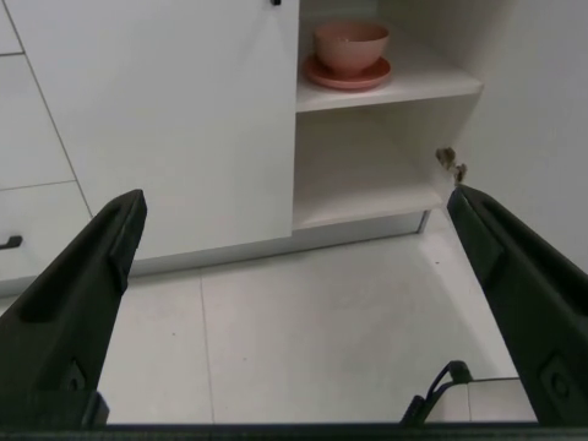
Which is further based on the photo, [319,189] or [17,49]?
[319,189]

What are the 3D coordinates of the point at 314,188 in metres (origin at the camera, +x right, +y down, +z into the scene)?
(0.047, -0.076, 0.969)

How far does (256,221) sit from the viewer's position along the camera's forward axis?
80.9 cm

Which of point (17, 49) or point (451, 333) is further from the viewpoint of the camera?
point (451, 333)

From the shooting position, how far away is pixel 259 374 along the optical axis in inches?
29.70

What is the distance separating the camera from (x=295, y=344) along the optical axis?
802mm

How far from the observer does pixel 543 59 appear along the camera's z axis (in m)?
0.666

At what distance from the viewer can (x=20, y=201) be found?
0.673 meters

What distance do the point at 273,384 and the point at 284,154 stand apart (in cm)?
42.3

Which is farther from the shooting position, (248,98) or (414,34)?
(414,34)

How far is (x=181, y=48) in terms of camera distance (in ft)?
1.886

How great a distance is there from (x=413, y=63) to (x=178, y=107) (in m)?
0.498

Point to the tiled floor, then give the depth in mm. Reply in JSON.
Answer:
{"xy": [286, 331], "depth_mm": 823}

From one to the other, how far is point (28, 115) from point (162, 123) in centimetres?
19.6

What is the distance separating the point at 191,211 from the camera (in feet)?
2.483

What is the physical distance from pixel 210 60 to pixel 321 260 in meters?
0.522

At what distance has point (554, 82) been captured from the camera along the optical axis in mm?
658

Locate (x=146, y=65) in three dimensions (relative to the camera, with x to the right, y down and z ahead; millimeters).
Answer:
(-215, -226, 579)
